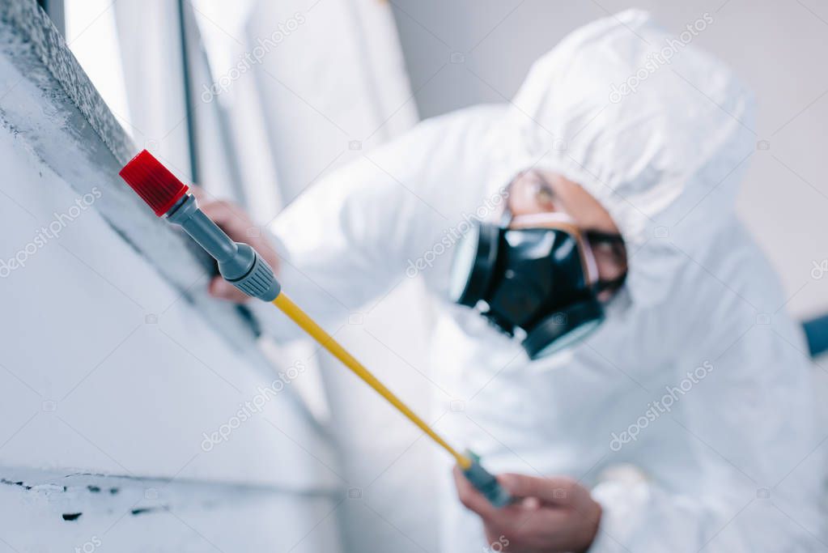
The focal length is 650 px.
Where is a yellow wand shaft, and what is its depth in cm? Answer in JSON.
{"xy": [361, 370], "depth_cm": 49.7}
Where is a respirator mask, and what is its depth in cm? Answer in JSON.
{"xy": [533, 279], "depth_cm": 65.9}
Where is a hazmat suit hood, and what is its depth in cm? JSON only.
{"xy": [639, 132], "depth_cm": 64.7}
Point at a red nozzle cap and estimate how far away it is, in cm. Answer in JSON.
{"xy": [153, 182], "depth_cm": 35.8}
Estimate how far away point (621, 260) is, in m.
0.67
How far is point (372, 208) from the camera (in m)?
0.82
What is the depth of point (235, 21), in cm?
89.3
